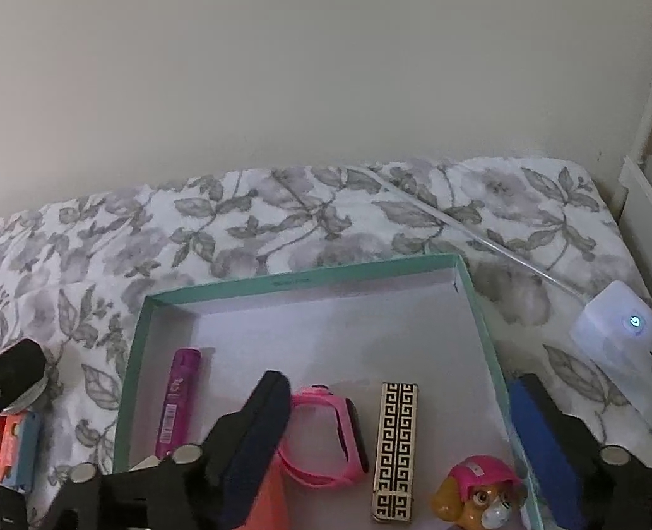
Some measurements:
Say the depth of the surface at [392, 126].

35.8 centimeters

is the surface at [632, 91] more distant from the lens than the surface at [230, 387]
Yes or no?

yes

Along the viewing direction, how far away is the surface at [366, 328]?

24.9 centimeters

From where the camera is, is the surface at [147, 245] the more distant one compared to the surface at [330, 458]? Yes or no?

yes

